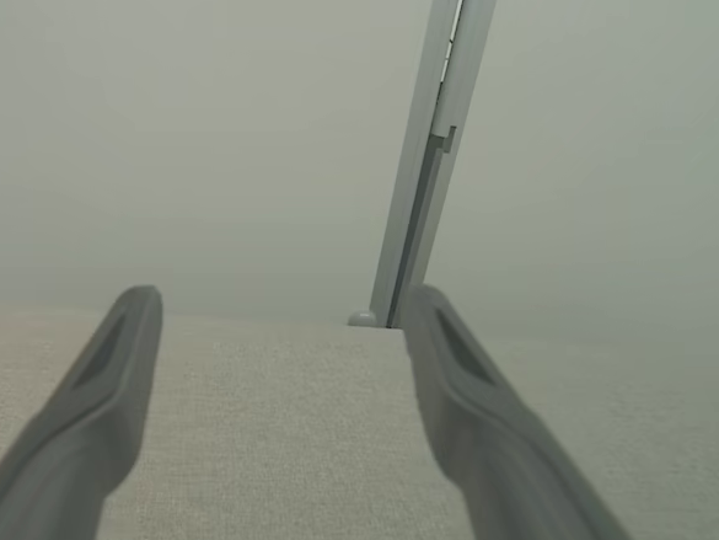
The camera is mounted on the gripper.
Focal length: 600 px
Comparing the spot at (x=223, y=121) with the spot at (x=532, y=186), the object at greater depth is the spot at (x=532, y=186).
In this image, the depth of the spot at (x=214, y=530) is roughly 11 inches.
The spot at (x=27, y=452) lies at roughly 3 inches from the camera.
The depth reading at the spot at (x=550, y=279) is 35 inches.
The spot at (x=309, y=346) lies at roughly 18 inches from the camera.
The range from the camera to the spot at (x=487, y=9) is 29 inches.
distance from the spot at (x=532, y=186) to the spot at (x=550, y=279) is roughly 6 inches
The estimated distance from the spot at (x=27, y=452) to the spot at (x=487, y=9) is 30 inches.
